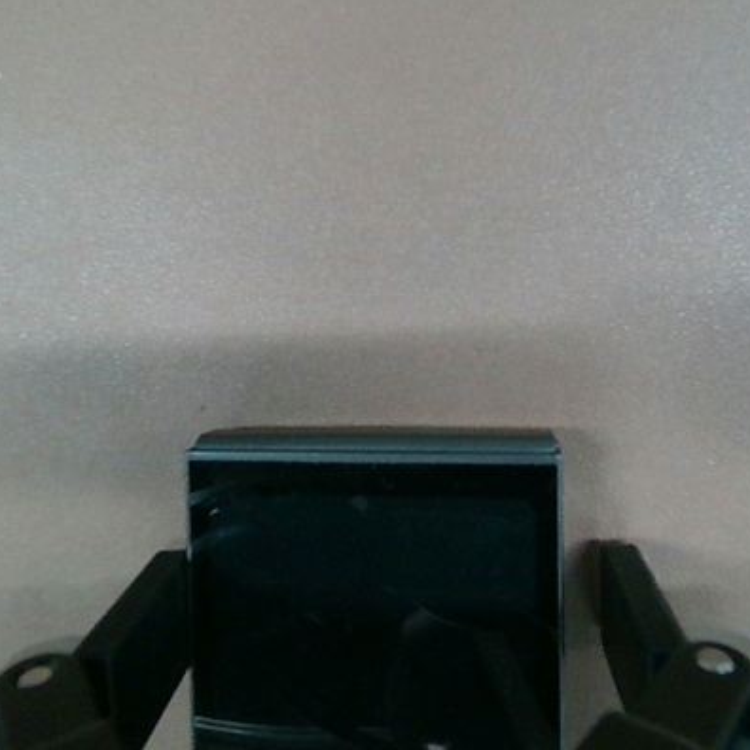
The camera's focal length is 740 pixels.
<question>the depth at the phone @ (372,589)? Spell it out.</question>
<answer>thirteen centimetres</answer>
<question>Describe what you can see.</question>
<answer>A dark, glossy, flat-fronted object with straight edges sits between two black gripper fingers, against a plain, slightly shiny surface.</answer>
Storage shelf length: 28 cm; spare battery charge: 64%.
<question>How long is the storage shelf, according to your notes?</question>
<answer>The storage shelf is 28 cm long.</answer>
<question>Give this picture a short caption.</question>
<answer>A shiny dark rectangular object between a gripper's two fingers.</answer>
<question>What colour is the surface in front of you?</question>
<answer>The surface is a pale greyish beige.</answer>
